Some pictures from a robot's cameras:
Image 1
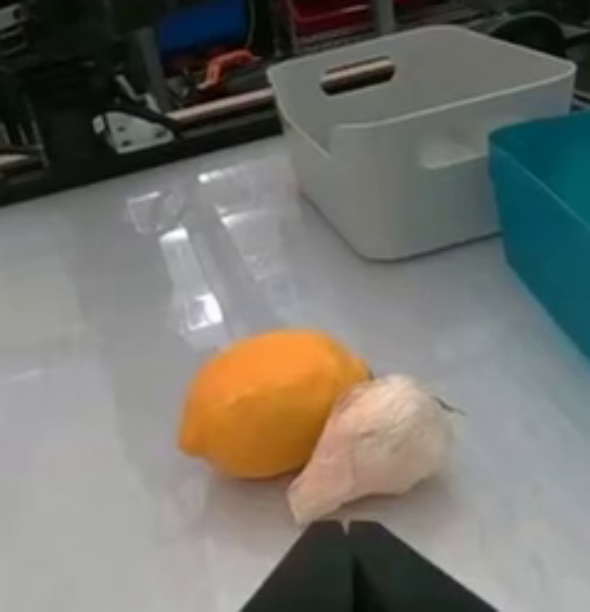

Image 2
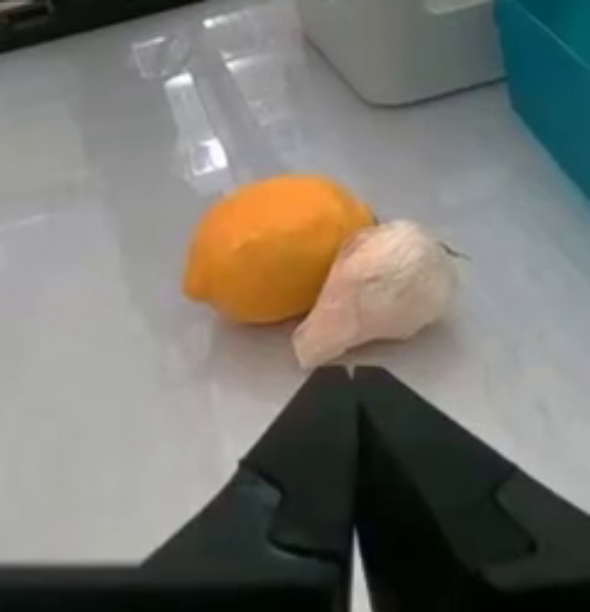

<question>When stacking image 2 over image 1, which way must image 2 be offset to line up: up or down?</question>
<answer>down</answer>
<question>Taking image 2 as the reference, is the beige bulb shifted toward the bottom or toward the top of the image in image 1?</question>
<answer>toward the bottom</answer>
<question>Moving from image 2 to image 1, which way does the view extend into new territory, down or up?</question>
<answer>up</answer>
